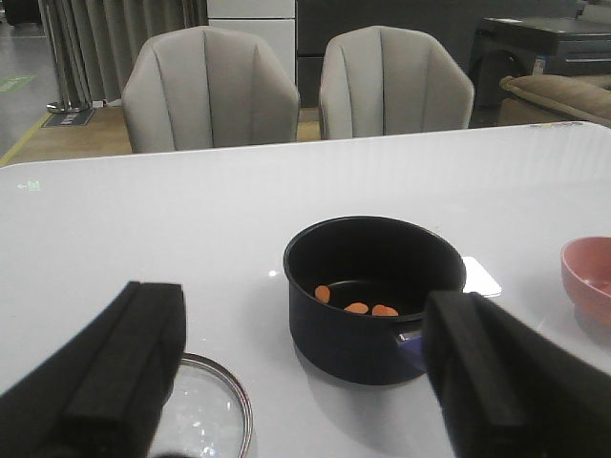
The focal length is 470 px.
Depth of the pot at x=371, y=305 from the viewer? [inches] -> ~20.4 inches
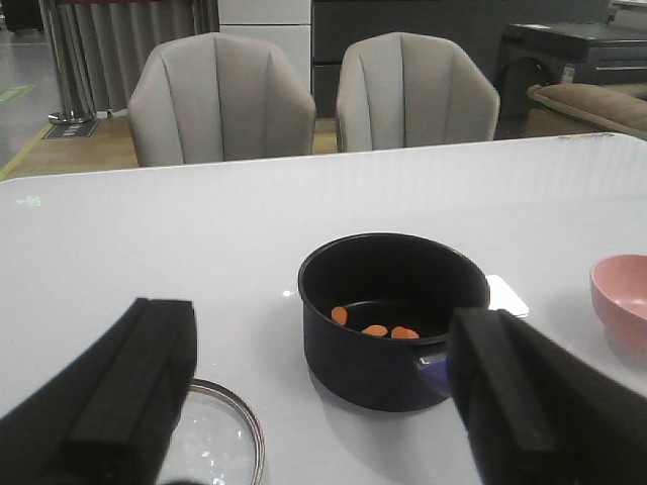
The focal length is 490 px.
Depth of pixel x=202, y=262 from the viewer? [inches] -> ~25.2 inches
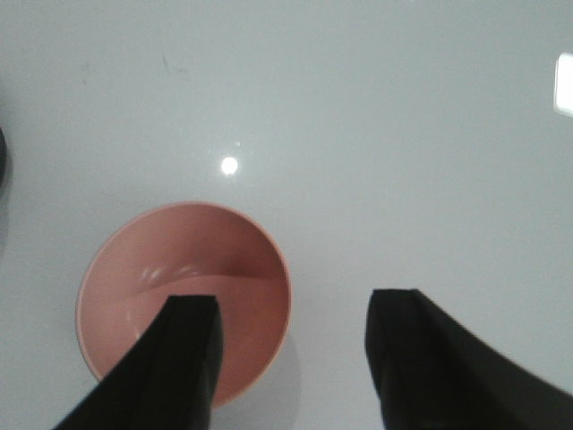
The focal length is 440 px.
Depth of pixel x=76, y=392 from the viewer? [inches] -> ~12.1 inches
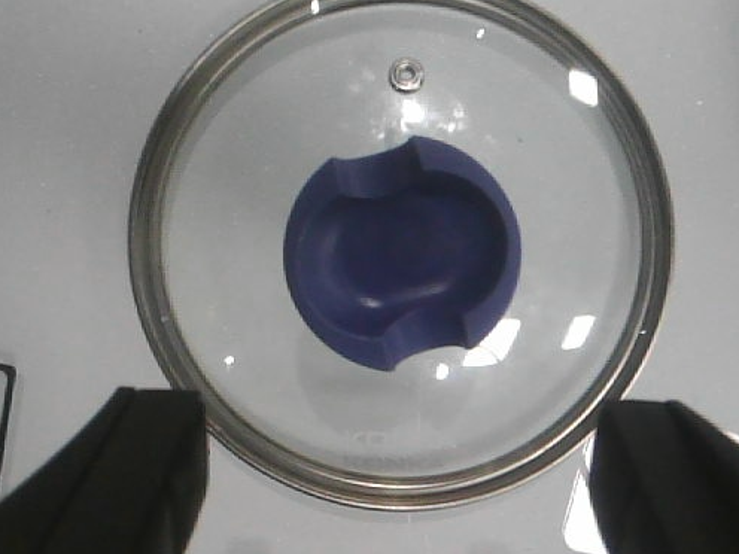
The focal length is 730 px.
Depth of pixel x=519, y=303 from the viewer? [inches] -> ~9.7 inches
